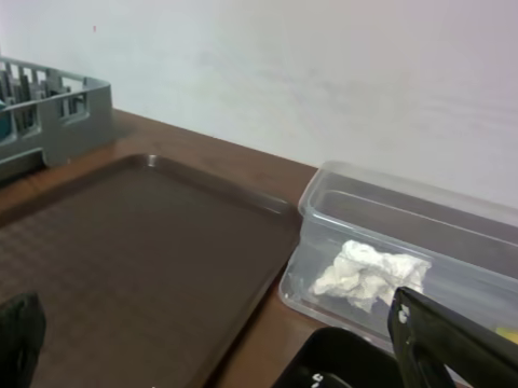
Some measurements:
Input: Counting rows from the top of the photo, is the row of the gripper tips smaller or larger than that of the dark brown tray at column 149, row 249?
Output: larger
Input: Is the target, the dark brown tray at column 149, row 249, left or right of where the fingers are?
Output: left
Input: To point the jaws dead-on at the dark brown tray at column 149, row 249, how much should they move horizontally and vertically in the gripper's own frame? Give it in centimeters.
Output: 6.6cm to the left / 14.2cm down
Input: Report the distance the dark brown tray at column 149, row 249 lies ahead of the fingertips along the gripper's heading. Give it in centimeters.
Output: approx. 24.7cm
